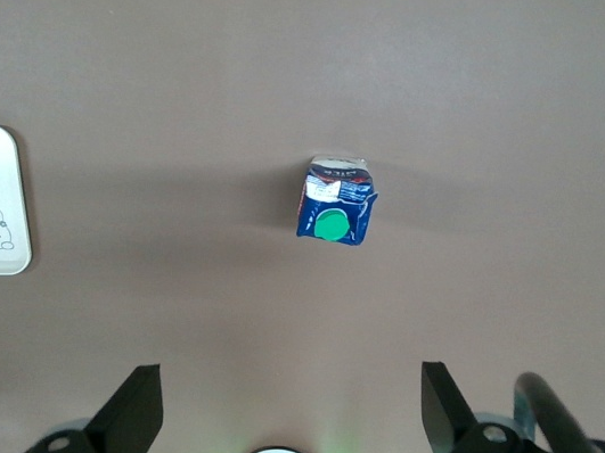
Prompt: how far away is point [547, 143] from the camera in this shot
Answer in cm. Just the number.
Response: 60.0

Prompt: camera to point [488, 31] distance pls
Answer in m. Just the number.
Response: 0.568

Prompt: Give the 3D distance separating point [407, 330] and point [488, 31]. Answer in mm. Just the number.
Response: 444

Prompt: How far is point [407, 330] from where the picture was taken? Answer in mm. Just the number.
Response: 677

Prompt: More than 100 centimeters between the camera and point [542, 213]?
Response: no

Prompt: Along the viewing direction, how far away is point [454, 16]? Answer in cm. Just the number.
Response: 56.5

